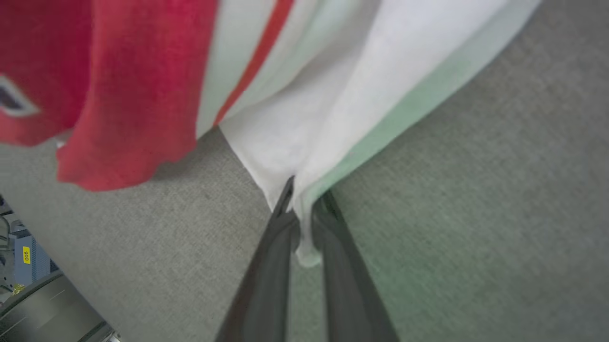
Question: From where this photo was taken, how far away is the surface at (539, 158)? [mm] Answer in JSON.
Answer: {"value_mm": 77}

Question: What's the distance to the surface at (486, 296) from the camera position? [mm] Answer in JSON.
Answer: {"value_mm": 88}

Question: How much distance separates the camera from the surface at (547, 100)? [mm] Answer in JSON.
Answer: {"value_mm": 73}

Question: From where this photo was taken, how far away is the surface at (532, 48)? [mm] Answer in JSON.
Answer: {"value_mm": 72}

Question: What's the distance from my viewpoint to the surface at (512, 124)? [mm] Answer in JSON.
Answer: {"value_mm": 76}

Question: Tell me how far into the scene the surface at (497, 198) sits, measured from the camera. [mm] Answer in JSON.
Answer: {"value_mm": 80}

